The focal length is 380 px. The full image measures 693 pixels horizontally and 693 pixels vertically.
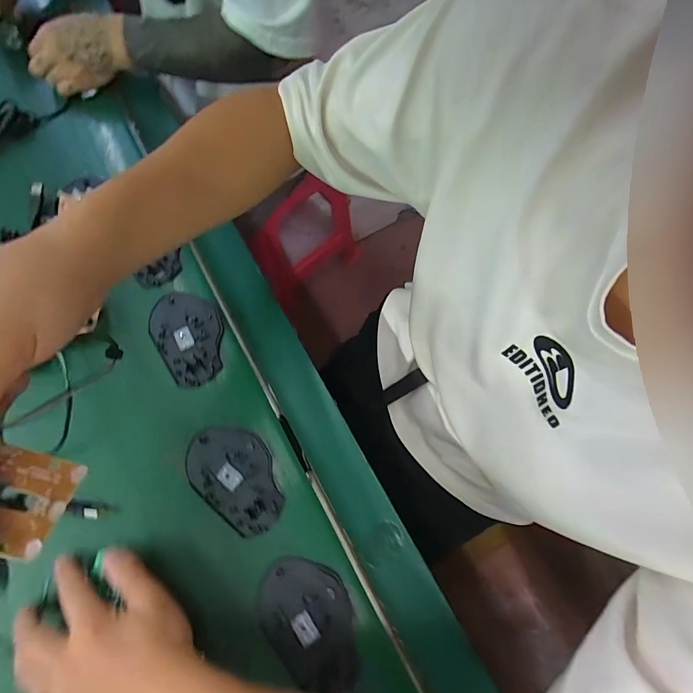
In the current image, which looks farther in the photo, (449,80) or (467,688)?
(467,688)

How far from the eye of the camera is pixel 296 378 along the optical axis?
40.8 cm

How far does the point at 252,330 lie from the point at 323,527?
8.48 inches

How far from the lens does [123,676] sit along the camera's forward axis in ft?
0.871

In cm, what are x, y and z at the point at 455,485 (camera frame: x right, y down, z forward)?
(14.3, 18.3, 50.2)

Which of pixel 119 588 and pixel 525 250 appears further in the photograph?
pixel 119 588

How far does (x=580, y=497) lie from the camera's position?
28.7cm

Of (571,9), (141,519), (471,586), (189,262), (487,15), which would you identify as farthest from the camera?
(471,586)

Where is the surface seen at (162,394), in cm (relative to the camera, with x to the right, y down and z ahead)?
(-19.5, 5.1, 39.7)

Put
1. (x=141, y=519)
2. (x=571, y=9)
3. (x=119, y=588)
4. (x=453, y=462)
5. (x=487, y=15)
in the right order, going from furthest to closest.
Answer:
(x=453, y=462) → (x=141, y=519) → (x=119, y=588) → (x=487, y=15) → (x=571, y=9)

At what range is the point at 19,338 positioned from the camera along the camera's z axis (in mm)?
166

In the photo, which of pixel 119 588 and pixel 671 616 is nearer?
pixel 671 616

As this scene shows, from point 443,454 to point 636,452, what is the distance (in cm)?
27.0

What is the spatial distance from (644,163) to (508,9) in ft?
0.348

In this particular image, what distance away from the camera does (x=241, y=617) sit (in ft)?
1.104

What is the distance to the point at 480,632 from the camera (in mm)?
1007

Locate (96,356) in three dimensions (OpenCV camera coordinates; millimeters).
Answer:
(-267, 10, 397)

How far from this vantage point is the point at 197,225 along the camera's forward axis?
0.280 metres

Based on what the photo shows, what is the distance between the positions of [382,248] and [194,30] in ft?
2.797

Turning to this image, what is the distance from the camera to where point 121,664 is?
27.0 cm

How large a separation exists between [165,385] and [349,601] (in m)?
0.275

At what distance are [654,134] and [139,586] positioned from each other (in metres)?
0.446

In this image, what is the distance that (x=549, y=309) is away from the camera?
0.293m
